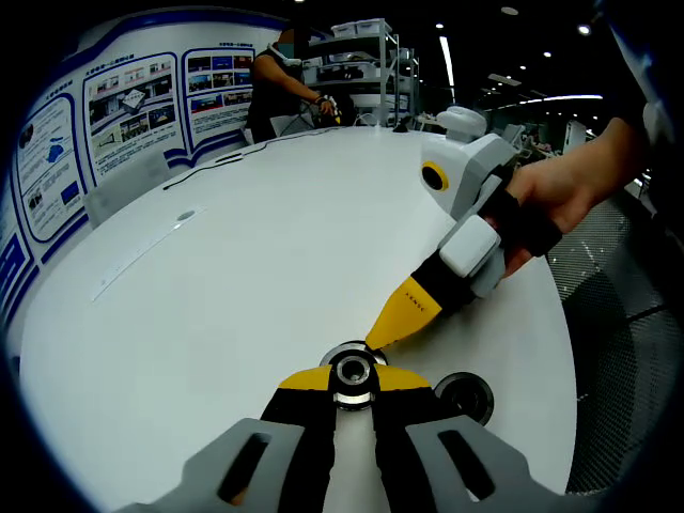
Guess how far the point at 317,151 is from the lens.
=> 702 millimetres
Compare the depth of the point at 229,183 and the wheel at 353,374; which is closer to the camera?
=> the wheel at 353,374
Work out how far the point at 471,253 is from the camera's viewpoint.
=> 101 millimetres
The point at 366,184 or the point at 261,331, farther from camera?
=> the point at 366,184
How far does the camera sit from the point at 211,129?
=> 1642 millimetres
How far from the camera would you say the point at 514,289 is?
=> 189 millimetres
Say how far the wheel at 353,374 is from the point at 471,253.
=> 96 millimetres
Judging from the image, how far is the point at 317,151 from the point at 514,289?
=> 710 millimetres
